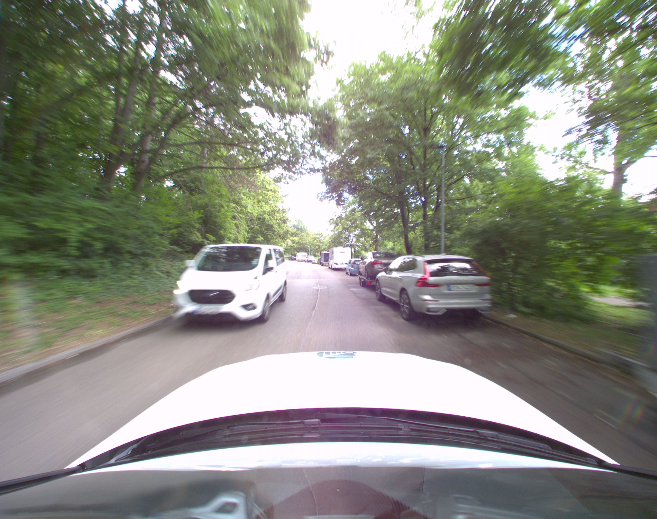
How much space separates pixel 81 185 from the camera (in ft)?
20.5

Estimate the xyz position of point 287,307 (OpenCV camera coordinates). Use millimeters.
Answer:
(-1446, 1540, 7813)

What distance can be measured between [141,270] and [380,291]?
814 cm

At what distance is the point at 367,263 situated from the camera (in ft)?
38.4

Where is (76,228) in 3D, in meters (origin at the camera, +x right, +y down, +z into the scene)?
(-5.94, -0.67, 5.70)

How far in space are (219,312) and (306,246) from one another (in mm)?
72192

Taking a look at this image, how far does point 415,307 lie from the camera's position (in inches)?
224

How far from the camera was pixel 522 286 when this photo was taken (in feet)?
19.6

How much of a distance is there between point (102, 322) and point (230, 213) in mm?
10319

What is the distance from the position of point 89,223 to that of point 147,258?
325 cm

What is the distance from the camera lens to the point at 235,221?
57.3 feet

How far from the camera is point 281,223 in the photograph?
28870mm

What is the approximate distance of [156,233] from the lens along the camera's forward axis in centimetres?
948

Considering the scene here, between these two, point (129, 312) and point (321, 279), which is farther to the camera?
point (321, 279)

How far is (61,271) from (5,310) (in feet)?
4.83

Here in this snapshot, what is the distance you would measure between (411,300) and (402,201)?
8.53m

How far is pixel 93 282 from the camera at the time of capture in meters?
6.52

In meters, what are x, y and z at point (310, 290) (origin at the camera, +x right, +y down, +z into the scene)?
(-1.11, 1.52, 11.87)

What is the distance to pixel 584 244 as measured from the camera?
17.1 ft

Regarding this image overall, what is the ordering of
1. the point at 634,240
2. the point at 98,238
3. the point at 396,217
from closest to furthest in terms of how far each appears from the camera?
the point at 634,240 → the point at 98,238 → the point at 396,217

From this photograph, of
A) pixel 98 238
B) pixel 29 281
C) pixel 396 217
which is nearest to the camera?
pixel 29 281

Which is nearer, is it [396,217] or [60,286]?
[60,286]
